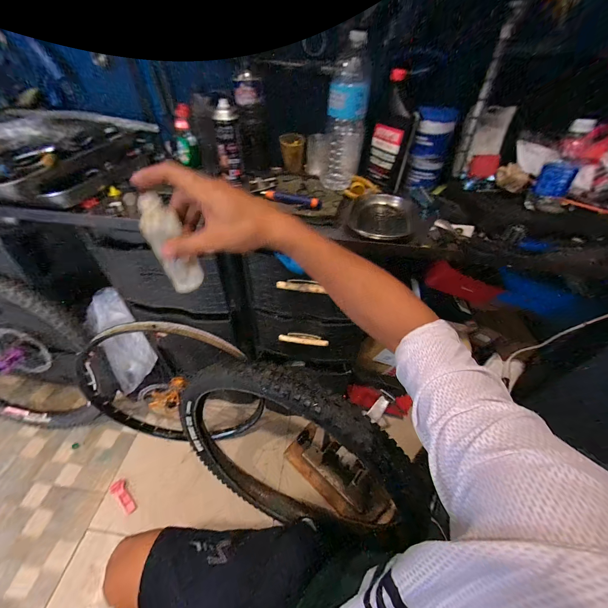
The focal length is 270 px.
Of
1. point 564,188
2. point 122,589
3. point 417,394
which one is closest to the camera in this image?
point 417,394

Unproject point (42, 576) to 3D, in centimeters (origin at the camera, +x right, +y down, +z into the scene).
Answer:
(-79.3, 82.5, 81.2)

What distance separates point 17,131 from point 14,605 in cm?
127.3

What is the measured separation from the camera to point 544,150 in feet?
1.941

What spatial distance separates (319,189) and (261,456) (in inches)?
39.60

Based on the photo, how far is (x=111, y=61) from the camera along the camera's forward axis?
0.701 metres

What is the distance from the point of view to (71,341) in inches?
31.86

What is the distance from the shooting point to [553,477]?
16.1cm

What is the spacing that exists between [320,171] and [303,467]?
39.74 inches

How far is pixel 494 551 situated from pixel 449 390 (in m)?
0.124

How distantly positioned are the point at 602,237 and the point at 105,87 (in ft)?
4.231

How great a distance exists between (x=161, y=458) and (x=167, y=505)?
0.523 feet

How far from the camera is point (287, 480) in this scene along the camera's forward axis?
3.443 ft

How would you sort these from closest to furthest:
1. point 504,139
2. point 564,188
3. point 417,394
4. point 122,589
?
point 417,394 < point 122,589 < point 564,188 < point 504,139

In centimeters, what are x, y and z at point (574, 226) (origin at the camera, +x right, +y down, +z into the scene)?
(59.0, -16.8, 58.4)

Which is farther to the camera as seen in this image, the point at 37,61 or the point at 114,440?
the point at 114,440

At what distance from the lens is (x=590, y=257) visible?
22.76 inches

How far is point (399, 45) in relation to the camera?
58.5 centimetres

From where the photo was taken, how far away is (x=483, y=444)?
19.9 cm

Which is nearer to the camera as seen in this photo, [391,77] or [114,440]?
[391,77]

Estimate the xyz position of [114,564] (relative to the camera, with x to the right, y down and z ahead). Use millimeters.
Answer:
(-339, 466, 479)

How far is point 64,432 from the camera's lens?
42.95 inches

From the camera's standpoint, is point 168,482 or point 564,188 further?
point 168,482
